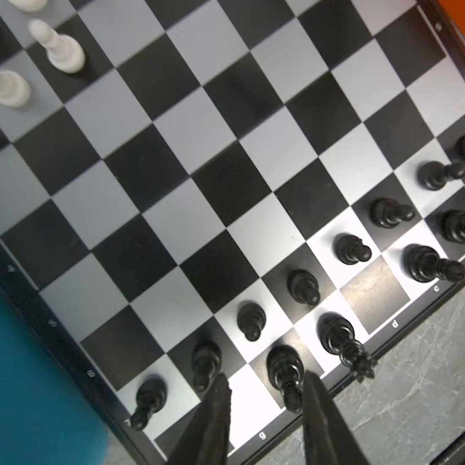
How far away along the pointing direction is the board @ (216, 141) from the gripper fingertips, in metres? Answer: 0.095 metres
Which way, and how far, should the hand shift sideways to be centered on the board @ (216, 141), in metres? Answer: Left 0.026 metres
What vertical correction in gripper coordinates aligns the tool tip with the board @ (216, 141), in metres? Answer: Up 0.056 metres
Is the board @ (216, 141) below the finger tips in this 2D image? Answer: No
